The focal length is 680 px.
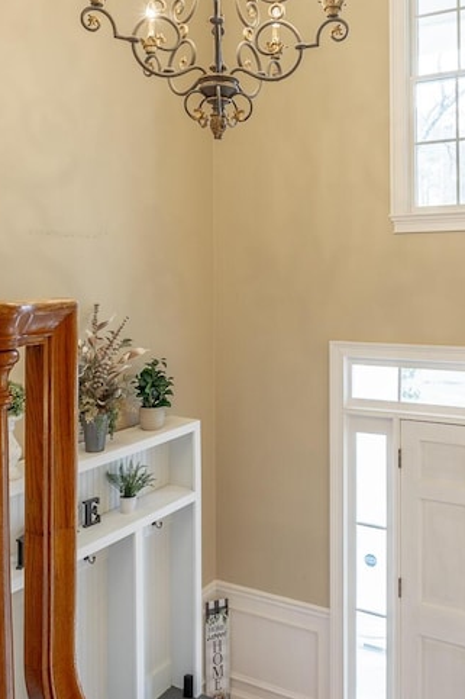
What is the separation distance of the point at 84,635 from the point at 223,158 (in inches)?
102

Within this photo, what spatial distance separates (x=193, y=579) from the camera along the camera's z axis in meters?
3.68

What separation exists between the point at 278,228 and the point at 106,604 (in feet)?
6.84

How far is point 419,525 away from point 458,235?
5.04 feet

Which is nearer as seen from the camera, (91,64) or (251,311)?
(91,64)

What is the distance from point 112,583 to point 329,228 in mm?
2059

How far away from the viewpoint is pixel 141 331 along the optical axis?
3606mm

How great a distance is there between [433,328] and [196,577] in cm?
176

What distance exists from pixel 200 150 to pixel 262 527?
224 centimetres

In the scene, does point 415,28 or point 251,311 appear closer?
point 415,28

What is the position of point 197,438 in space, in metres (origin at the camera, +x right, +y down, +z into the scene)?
(-0.16, 0.44, 3.59)

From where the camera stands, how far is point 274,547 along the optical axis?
13.3ft

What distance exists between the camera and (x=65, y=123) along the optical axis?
3.10 m

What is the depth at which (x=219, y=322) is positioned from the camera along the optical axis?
414 centimetres

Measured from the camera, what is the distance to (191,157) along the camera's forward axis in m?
3.87

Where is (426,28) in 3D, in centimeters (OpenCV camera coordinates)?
(103, -171, 333)

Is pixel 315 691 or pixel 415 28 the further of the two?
pixel 315 691

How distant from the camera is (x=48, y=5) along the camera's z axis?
2932mm

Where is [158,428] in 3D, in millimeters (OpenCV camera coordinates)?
(-345, 368, 3452)

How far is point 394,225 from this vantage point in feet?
11.3

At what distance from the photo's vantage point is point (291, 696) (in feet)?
13.3
